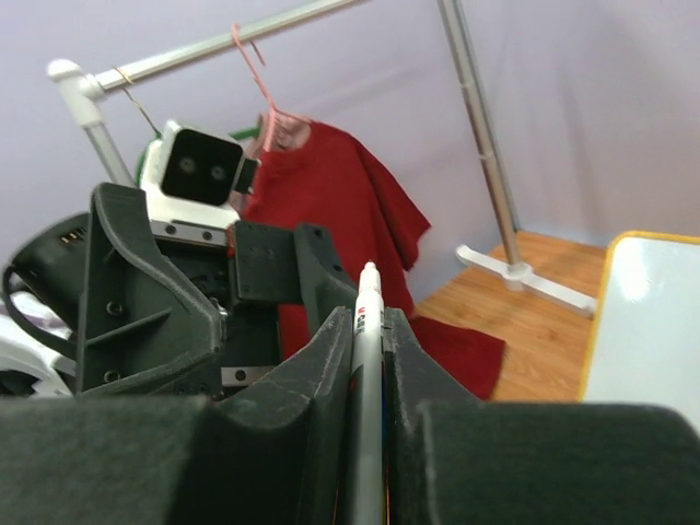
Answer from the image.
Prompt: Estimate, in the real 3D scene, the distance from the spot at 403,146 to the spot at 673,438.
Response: Looks like 0.905 metres.

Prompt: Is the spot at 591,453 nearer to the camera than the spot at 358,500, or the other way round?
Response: Pretty sure it's the spot at 591,453.

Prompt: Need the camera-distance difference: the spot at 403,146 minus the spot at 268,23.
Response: 0.340 metres more distance.

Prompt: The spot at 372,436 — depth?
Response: About 0.094 metres from the camera.

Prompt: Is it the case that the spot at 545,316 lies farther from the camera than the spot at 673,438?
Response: Yes.

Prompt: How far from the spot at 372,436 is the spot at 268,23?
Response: I'd say 0.574 metres.

